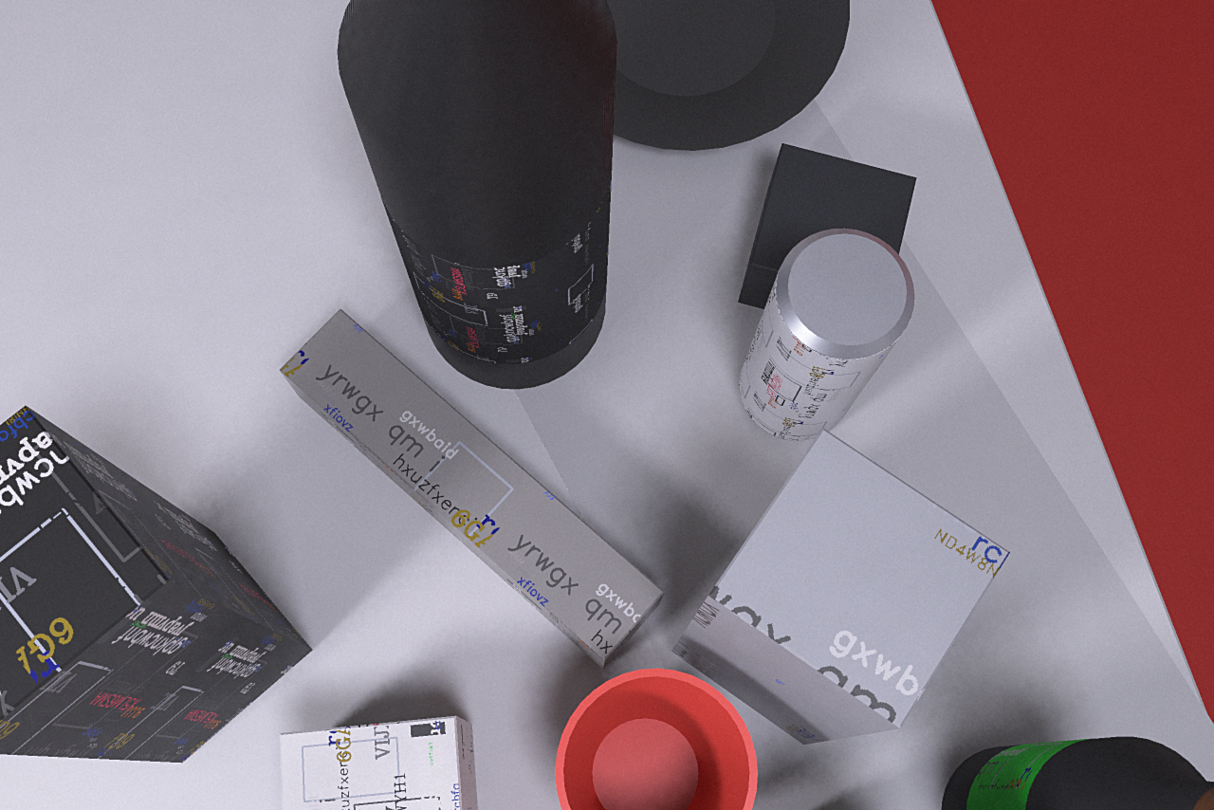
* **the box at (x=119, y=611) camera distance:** 387 mm.
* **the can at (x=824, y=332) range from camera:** 500 mm.
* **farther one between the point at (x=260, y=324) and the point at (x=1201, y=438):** The point at (x=1201, y=438).
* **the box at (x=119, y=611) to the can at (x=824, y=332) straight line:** 265 mm.
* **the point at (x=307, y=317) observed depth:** 640 mm.
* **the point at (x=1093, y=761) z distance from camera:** 446 mm.
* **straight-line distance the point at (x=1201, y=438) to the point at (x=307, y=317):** 1057 mm.
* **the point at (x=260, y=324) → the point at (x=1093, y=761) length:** 412 mm.
